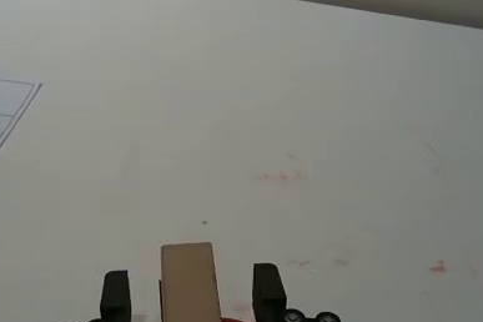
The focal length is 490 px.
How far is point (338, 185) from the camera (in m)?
0.249
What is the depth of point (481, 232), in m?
0.230
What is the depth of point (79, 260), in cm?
21.3
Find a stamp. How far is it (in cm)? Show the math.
Location: (192, 311)
Endpoints: (163, 318), (220, 312)
Apparent size = √((220 − 163)² + (318 − 312)²) = 57 px
Real size ≈ 1.8 cm
Distance from the camera = focal length × real size ÷ apparent size = 490 × 1.8 ÷ 57 = 15.5 cm
